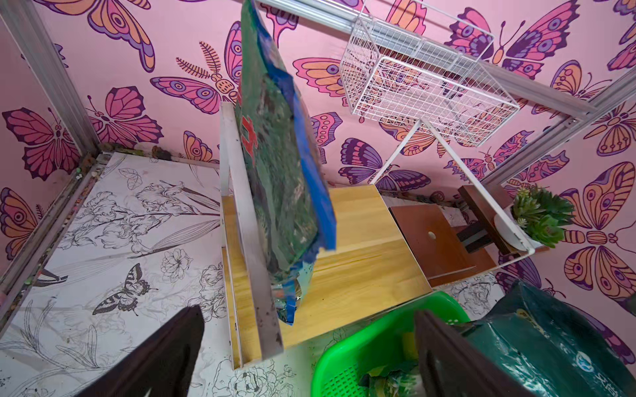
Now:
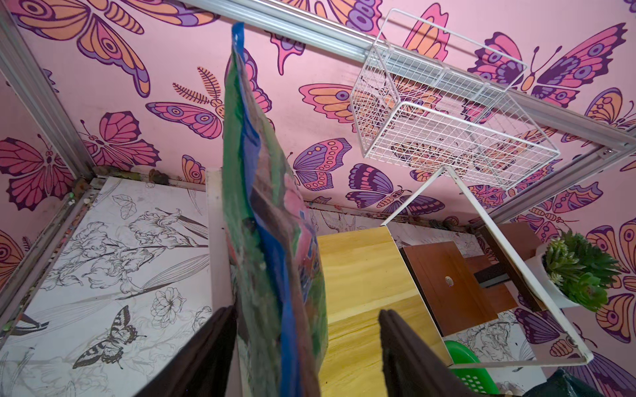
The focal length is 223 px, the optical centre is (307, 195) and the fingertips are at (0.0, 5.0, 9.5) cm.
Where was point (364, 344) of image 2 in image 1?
[355, 273]
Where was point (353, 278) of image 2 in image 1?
[345, 223]
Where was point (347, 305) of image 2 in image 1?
[340, 244]
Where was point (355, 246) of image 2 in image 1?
[347, 199]
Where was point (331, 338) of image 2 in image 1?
[325, 268]
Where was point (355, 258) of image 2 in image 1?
[347, 208]
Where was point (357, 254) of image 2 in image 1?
[349, 205]
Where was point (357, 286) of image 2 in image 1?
[349, 229]
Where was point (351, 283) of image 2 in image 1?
[343, 227]
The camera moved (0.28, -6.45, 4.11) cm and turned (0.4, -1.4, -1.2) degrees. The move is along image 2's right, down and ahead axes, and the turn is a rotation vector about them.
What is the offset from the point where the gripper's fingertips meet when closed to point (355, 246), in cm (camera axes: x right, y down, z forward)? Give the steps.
In image 1: (347, 199)
Lens distortion: small, but non-square pixels can throw off triangulation
Estimated depth ~ 35.3 cm
Right of the camera ~ 7.5 cm
Down from the camera ~ 7.7 cm
Offset = (right, down, depth) - fingertips = (7.5, 7.7, 35.3) - (0.0, 5.0, 9.5) = (7.5, 2.7, 25.8) cm
Between the fingers? no
